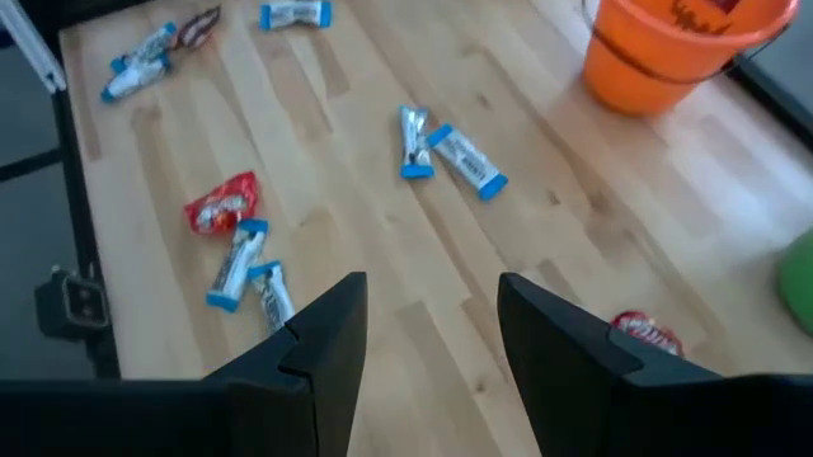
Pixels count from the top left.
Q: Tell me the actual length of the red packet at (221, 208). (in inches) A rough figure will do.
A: 3 inches
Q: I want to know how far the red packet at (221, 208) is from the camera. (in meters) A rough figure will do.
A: 0.42 meters
